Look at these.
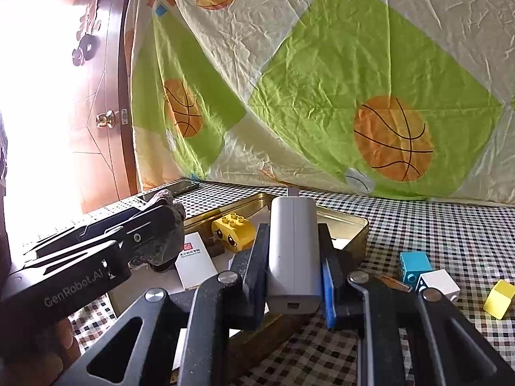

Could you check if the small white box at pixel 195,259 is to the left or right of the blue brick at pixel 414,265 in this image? left
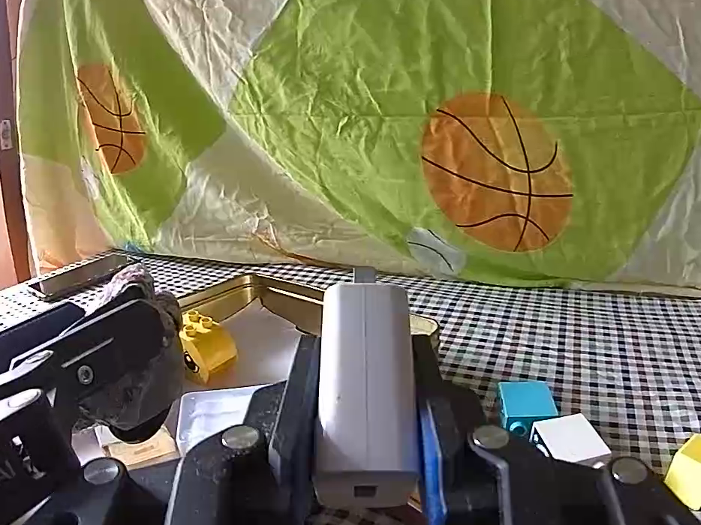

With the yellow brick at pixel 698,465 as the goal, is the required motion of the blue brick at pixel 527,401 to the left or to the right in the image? right
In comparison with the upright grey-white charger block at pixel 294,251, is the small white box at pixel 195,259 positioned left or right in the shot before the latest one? left
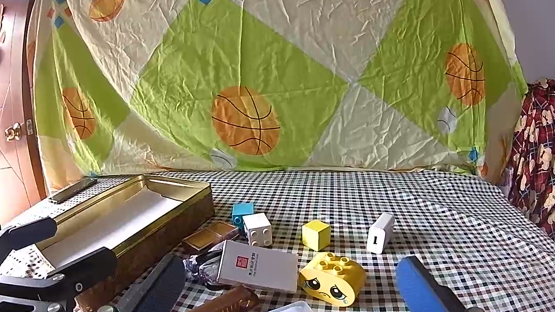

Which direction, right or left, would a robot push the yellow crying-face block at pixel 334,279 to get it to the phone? left
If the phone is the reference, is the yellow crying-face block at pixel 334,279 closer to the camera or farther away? closer
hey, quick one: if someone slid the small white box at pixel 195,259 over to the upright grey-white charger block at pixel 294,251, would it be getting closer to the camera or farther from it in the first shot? closer
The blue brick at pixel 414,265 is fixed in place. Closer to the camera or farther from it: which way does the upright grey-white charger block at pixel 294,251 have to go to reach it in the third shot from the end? farther
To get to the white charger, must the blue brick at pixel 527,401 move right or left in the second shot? left
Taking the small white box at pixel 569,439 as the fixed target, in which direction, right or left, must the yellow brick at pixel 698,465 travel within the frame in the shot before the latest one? left
